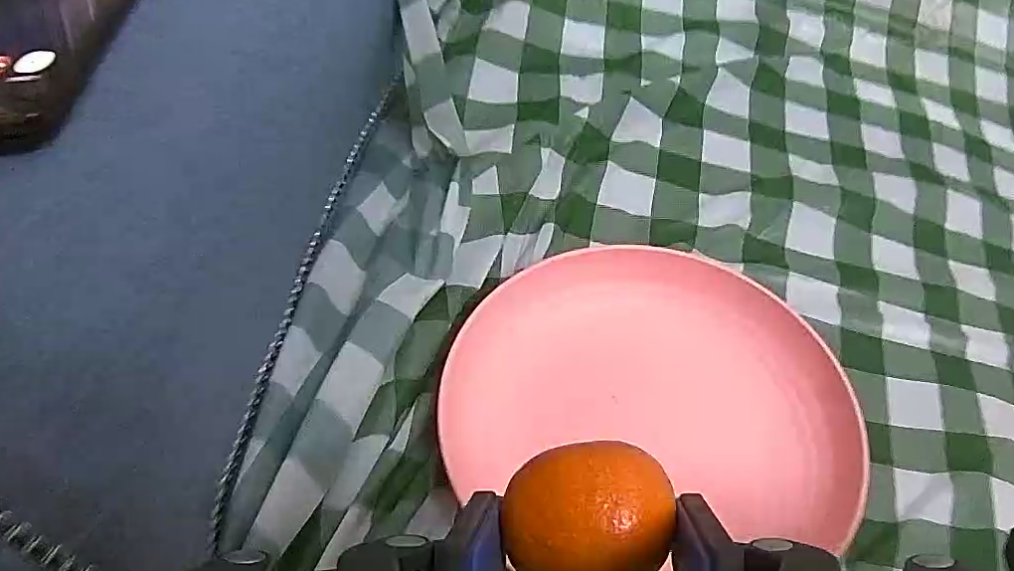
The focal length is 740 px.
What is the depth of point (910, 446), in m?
0.366
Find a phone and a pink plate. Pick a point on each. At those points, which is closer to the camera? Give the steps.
Phone: at (6, 82), depth ≈ 18.0 cm
Pink plate: at (663, 351), depth ≈ 36.6 cm
Compare the depths: 18.0 < 36.6
Closer: phone
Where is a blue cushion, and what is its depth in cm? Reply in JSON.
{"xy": [78, 324], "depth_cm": 17.8}
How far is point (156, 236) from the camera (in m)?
0.210
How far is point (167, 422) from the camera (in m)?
0.209
